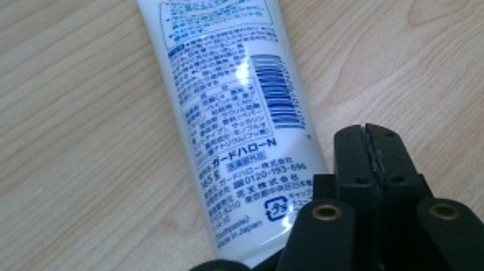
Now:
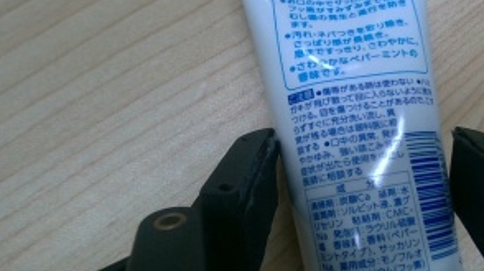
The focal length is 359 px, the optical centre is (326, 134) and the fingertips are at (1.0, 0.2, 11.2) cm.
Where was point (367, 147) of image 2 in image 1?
[222, 67]
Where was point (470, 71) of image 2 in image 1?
[325, 37]
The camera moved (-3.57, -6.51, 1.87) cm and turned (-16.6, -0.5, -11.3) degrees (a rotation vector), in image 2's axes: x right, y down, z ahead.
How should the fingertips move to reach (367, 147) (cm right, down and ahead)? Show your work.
Same point in image 1: (222, 67)
Lens distortion: small
With the camera's turn undone = (222, 67) rotated by (16.6, 0.5, 11.3) degrees = (242, -71)
Parallax in y = -71 − 147 = -218 px
Pixels from centre = -71 − 134 = -205 px
Depth = (focal length × move down − pixels from centre × move ahead) ÷ parallax = (359 × (-6.51) − (-205) × 1.87) ÷ (-218) = (-2337.09 − (-383.35)) ÷ (-218) = -1953.74 ÷ (-218) = 9.0 cm
Right of the camera = (x − centre x) × depth ÷ focal length = (367 − 326) × 9.0 ÷ 359 = 1.0 cm
Down from the camera = (y − centre y) × depth ÷ focal length = (147 − 134) × 9.0 ÷ 359 = 0.3 cm
From the fingertips = (right, down, depth) − fingertips = (1.0, 0.3, 9.0) − (1.0, 0.2, 11.2) = (0.0, 0.1, -2.2) cm
Between the fingers? yes
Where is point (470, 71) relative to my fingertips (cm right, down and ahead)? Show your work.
Same point in image 1: (325, 37)
Lens distortion: small
With the camera's turn undone = (325, 37) rotated by (16.6, 0.5, 11.3) degrees = (361, -85)
Parallax in y = -85 − 71 = -156 px
Pixels from centre = -85 − 134 = -219 px
Depth = (focal length × move down − pixels from centre × move ahead) ÷ parallax = (359 × (-6.51) − (-219) × 1.87) ÷ (-156) = (-2337.09 − (-409.53)) ÷ (-156) = -1927.56 ÷ (-156) = 12.4 cm
Right of the camera = (x − centre x) × depth ÷ focal length = (470 − 326) × 12.4 ÷ 359 = 5.0 cm
Down from the camera = (y − centre y) × depth ÷ focal length = (71 − 134) × 12.4 ÷ 359 = -2.2 cm
From the fingertips = (right, down, depth) − fingertips = (5.0, -2.2, 12.4) − (1.0, 0.2, 11.2) = (4.0, -2.4, 1.2) cm
Between the fingers? no
